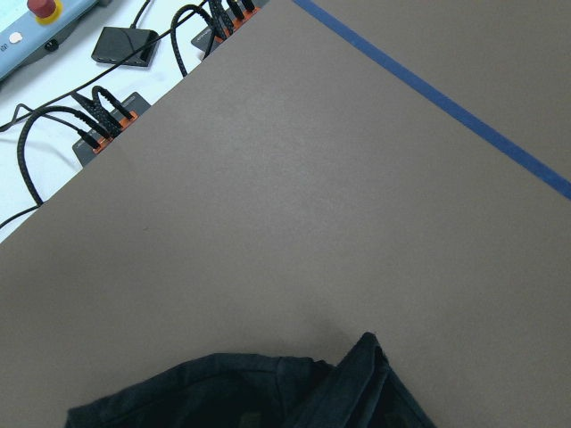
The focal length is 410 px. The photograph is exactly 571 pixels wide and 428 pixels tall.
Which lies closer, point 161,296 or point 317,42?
point 161,296

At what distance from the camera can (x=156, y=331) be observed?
273 mm

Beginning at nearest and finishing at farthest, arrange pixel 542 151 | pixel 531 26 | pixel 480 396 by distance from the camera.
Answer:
pixel 480 396 < pixel 542 151 < pixel 531 26

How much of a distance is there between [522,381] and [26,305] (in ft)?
1.073

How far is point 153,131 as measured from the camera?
32.4cm

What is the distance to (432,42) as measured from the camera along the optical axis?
29.9 centimetres

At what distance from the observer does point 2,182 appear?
0.456m

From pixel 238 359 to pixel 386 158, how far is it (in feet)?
0.532

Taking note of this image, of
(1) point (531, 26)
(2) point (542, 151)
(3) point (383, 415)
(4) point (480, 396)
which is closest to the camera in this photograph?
(3) point (383, 415)

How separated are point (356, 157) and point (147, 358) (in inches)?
7.59

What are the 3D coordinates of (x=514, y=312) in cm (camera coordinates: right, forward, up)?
(13.0, 23.5, -5.7)

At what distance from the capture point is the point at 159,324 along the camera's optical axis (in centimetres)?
27.4

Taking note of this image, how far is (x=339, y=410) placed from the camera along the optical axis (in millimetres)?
163

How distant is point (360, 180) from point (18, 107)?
0.427 meters

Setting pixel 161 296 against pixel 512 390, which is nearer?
pixel 512 390

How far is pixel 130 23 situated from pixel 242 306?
0.396 m

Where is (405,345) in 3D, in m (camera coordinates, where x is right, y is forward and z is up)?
(0.069, 0.240, -0.077)

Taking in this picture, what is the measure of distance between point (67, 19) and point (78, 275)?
323mm

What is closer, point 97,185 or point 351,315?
point 351,315

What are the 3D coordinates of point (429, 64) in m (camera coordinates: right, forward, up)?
(0.102, 0.294, 0.106)

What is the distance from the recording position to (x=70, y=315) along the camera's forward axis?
29.0cm

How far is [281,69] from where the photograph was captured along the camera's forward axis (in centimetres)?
31.8

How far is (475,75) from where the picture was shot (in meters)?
0.284
